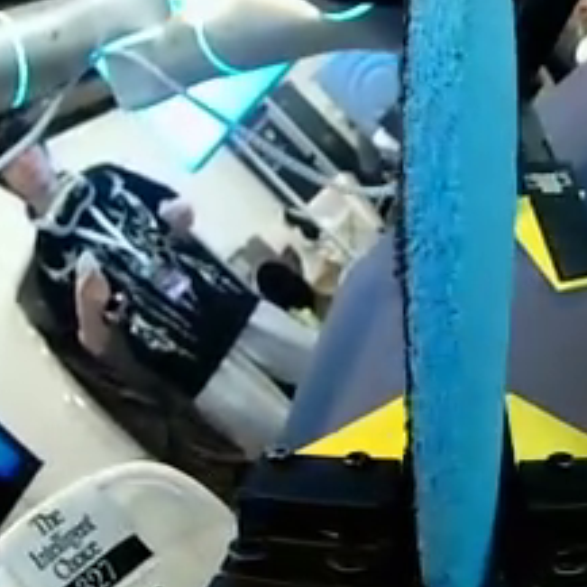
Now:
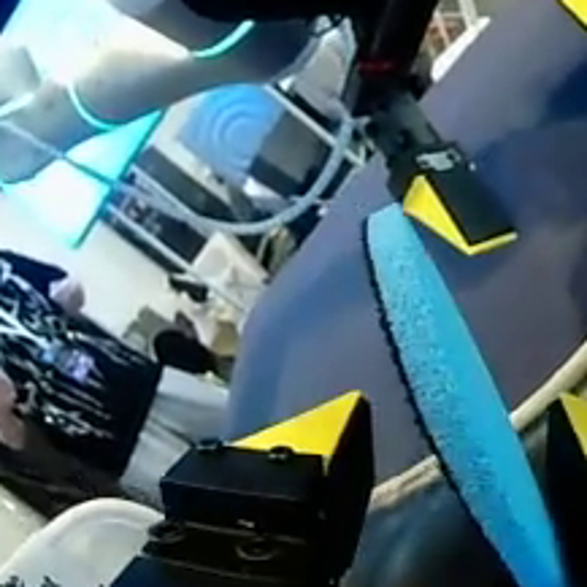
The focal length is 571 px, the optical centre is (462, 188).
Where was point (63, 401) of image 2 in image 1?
[152, 316]
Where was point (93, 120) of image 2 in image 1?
[218, 62]
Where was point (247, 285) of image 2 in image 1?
[361, 230]
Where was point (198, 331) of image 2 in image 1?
[304, 267]
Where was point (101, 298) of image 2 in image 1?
[212, 220]
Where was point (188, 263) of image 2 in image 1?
[304, 202]
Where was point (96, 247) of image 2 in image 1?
[216, 171]
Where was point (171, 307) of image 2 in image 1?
[282, 239]
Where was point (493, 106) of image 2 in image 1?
out of view
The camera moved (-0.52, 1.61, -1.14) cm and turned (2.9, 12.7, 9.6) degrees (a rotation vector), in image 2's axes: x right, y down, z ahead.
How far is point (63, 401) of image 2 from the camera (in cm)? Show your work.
Match in image 1: (152, 316)
Lens distortion: too large to triangulate
Depth: about 111.8 cm
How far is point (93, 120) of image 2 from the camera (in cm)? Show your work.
Match in image 1: (218, 62)
Lens distortion: too large to triangulate
Depth: about 43.1 cm
